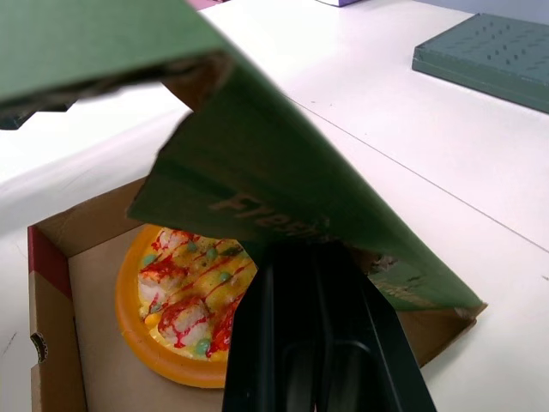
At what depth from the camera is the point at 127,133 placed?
0.399m

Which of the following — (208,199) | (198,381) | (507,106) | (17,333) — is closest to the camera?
(208,199)

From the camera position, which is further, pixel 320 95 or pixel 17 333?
pixel 320 95

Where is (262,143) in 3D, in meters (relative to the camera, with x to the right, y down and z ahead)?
(-0.002, -0.011, 0.058)

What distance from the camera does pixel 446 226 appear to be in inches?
10.55

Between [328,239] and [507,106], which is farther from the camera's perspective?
[507,106]

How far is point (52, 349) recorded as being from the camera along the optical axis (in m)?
0.197

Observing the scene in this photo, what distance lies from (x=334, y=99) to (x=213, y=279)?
11.02 inches

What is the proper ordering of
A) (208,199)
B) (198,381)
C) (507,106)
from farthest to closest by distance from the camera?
1. (507,106)
2. (198,381)
3. (208,199)

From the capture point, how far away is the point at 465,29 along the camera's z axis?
460mm

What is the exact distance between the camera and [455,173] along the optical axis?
1.007 ft

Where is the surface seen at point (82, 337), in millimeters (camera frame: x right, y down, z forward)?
(-132, 89, 229)

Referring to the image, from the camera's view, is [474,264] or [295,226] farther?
[474,264]

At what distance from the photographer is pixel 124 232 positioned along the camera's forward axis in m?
0.288

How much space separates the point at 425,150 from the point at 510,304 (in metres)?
0.165

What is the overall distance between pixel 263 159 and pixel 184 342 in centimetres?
17.3

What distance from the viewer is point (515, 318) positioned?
8.37 inches

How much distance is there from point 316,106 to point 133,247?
0.264m

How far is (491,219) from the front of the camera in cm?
26.9

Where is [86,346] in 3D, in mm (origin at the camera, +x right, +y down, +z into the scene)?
(-127, 94, 225)

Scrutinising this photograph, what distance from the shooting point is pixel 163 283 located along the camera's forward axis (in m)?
0.226

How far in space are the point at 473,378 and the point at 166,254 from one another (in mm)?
210

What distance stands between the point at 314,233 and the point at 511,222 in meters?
0.264
